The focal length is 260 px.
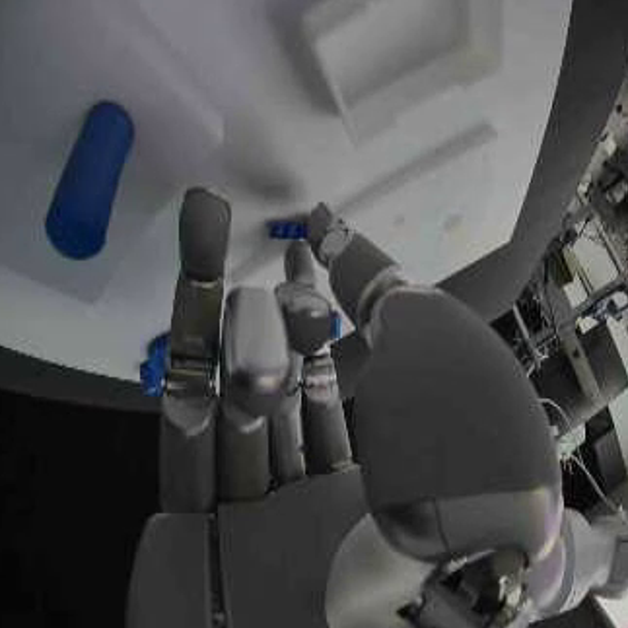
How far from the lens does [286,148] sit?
4.30 inches

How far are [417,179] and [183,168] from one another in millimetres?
116

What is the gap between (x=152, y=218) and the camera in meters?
0.102

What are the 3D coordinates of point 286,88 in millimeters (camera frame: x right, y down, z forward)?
(-12, -70, 88)

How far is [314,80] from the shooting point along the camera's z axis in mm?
87

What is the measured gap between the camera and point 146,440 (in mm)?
315

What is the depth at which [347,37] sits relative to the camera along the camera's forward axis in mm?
74

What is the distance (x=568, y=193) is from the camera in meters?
0.188

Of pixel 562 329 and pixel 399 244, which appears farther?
pixel 562 329

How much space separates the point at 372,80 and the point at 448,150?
60 millimetres

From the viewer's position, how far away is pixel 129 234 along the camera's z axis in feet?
0.346

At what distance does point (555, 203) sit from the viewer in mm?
198

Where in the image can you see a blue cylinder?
(92, 175)

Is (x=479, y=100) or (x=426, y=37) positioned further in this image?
(x=479, y=100)

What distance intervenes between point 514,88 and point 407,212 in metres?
0.089

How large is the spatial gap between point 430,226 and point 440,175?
43mm

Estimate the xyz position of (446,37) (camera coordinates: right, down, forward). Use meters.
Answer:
(0.050, -0.092, 0.074)
